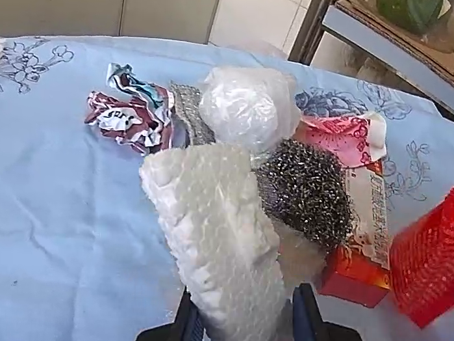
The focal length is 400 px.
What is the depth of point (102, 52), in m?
0.316
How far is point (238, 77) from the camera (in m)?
0.220
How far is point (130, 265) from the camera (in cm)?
21.7
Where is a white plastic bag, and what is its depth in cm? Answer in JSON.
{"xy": [251, 108], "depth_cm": 21.8}
